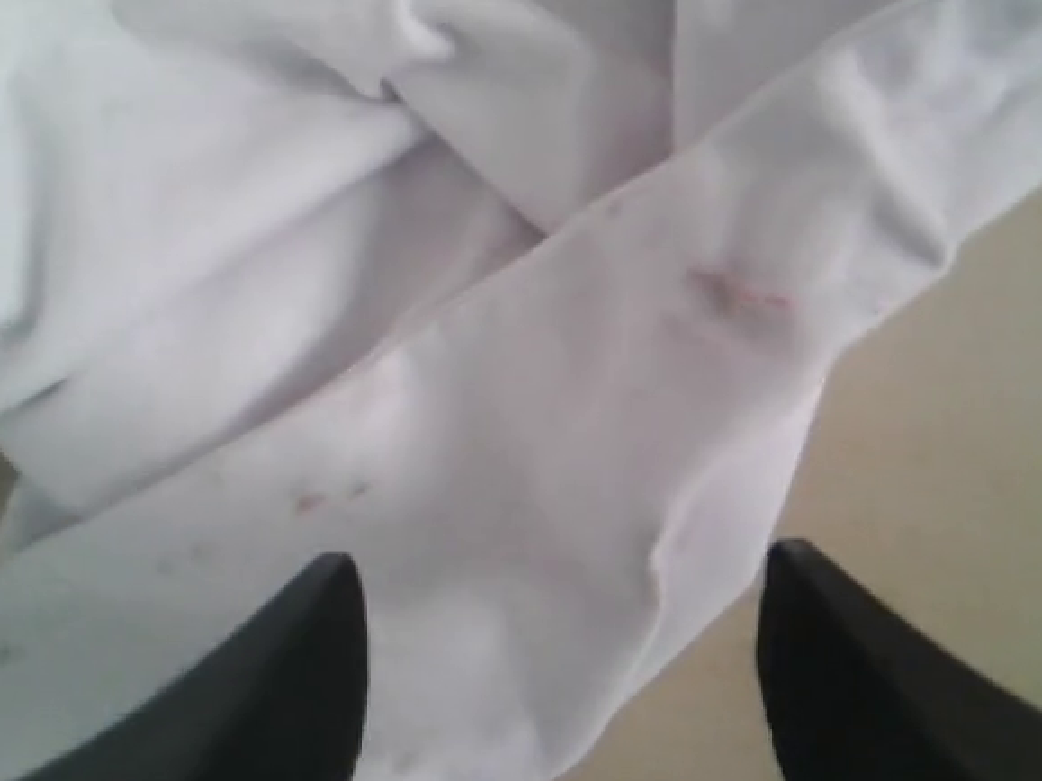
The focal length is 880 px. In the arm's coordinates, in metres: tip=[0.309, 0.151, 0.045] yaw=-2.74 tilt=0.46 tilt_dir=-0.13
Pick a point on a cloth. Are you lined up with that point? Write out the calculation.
Cloth: at (256, 353)
Spot straight below the gripper: (668, 520)
Offset right in the picture ≈ -0.077 m
Offset up in the picture ≈ 0.029 m
Picture right, in the arm's axes = (cos(yaw), sin(yaw)) = (cos(-2.74), sin(-2.74)) = (-0.920, -0.391)
Picture up, in the arm's axes = (-sin(yaw), cos(yaw)) = (0.391, -0.920)
Move = offset right × picture right + offset up × picture up = -0.077 × (-0.920, -0.391) + 0.029 × (0.391, -0.920) = (0.082, 0.003) m
New position = tip + move = (0.309, 0.151) + (0.082, 0.003) = (0.391, 0.154) m
Distance to move = √(0.082² + 0.003²) = 0.082 m
Lined up (within 0.02 m)? 0.082 ≥ 0.02, so no
